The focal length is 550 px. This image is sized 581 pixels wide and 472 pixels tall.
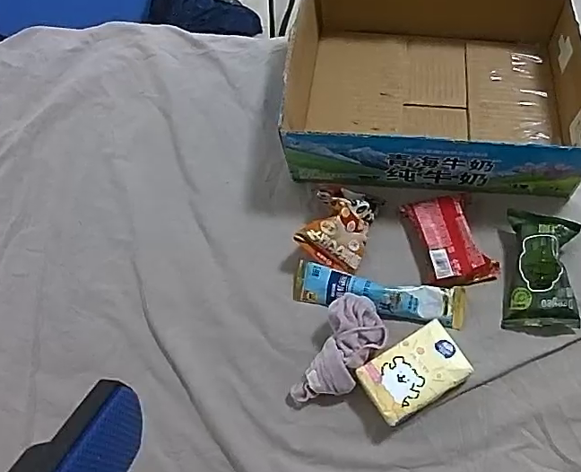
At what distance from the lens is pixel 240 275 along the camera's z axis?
1.900 feet

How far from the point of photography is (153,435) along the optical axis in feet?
1.683

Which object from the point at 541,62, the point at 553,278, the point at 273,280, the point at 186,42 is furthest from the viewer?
the point at 186,42

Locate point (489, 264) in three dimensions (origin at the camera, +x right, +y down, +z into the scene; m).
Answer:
(0.202, 0.030, 0.535)

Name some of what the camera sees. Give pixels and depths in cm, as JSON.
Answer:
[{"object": "yellow tissue pack", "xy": [413, 372], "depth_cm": 47.2}, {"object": "grey-covered table", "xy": [95, 240], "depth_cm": 61.7}, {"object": "orange snack bag", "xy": [334, 229], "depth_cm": 54.9}, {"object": "red packet", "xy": [446, 240], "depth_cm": 54.6}, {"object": "green packet", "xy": [539, 272], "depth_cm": 50.6}, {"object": "blue-white tube packet", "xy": [377, 294], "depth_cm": 53.3}]

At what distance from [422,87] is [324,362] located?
0.364 m

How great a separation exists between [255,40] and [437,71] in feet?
0.825

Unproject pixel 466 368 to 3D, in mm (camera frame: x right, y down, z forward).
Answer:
(156, 121, 467)

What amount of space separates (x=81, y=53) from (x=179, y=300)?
430 millimetres

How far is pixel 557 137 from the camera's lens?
601 millimetres

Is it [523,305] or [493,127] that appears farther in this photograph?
[493,127]

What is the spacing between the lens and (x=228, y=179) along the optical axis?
63.4cm

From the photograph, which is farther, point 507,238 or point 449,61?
point 449,61

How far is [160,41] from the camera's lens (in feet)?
2.443

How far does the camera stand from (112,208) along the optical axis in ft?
2.079

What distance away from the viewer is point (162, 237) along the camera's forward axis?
1.999ft

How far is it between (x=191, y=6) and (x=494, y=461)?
105.0cm

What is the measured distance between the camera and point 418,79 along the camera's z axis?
2.163 feet
